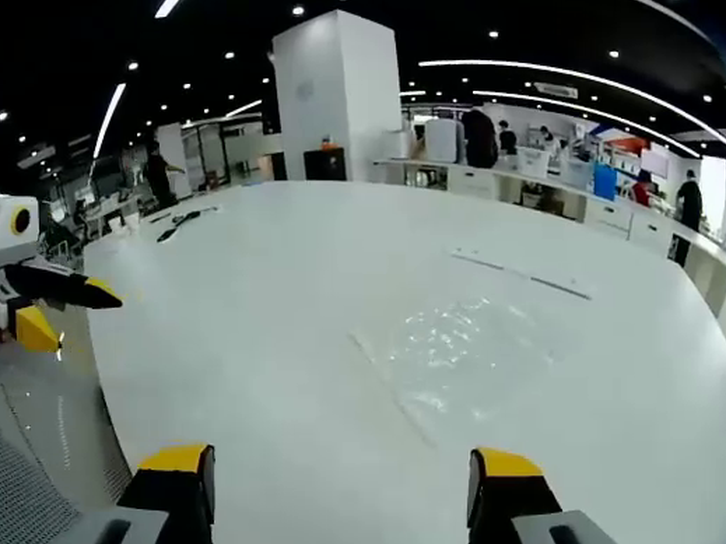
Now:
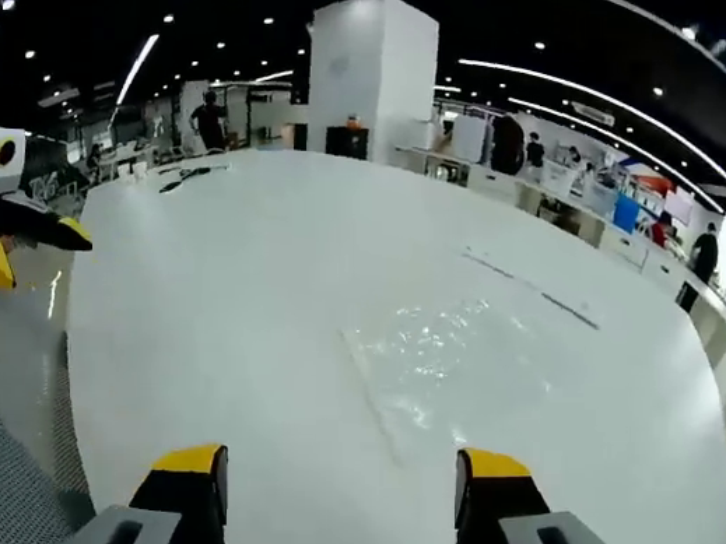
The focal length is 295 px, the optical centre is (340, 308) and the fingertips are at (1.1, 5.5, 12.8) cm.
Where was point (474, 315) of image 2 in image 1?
[475, 311]
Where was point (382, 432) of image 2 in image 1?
[411, 424]
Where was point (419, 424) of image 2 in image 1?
[441, 411]
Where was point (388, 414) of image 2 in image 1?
[411, 407]
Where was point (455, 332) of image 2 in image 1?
[459, 328]
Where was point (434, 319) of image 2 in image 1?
[437, 319]
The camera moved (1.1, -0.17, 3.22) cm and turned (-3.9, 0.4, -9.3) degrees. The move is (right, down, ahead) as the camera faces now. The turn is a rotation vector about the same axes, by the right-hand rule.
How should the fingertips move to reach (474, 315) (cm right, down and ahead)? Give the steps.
Same point in image 1: (475, 311)
Lens distortion: small
Corrected for the turn = (475, 311) rotated by (3.9, -0.4, 9.3) degrees = (472, 313)
Shift in x = 472 − 474 = -2 px, too small to triangulate
Depth ≈ 32.3 cm
Right of the camera ≈ 15.9 cm
Down from the camera ≈ 0.7 cm
Offset = (right, down, depth) − fingertips = (15.9, 0.7, 32.3) − (1.1, 5.5, 12.8) = (14.8, -4.8, 19.5) cm
Between the fingers? no
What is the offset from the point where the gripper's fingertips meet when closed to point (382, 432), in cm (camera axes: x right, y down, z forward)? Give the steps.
Same point in image 1: (411, 424)
Lens distortion: too large to triangulate
Depth ≈ 19.9 cm
Right of the camera ≈ 3.1 cm
Down from the camera ≈ 9.0 cm
Offset = (right, down, depth) − fingertips = (3.1, 9.0, 19.9) − (1.1, 5.5, 12.8) = (2.0, 3.5, 7.1) cm
Between the fingers? no
